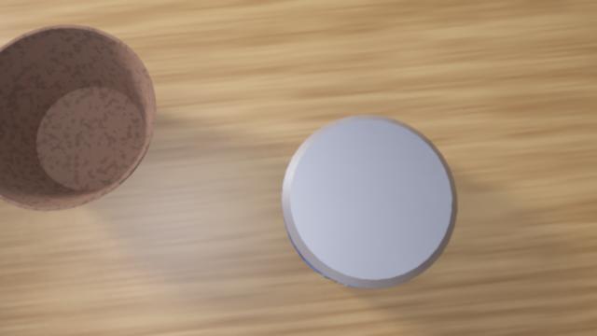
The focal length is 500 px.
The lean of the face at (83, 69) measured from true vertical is 22°.
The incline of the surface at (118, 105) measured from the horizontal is 0°.
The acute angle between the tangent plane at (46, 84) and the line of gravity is 22°.
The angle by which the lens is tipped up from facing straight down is 13°.
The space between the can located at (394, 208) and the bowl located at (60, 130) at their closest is 7 centimeters.
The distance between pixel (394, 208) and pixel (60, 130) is 18 centimeters.
